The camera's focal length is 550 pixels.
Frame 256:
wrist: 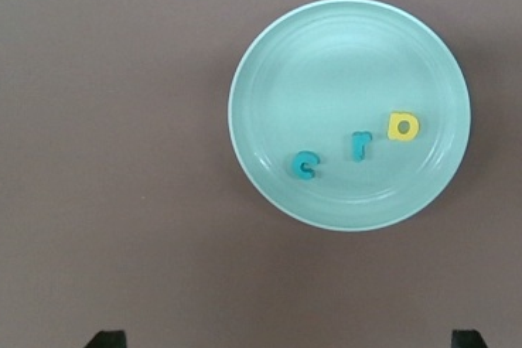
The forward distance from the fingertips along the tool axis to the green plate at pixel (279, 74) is 303 mm.
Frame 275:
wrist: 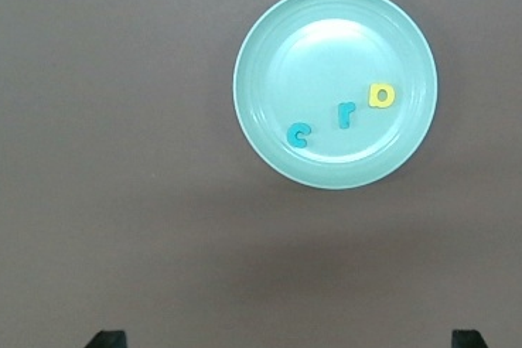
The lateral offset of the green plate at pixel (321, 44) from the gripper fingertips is 6 mm right.
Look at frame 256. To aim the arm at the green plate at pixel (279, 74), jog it 29 mm left and 87 mm up.
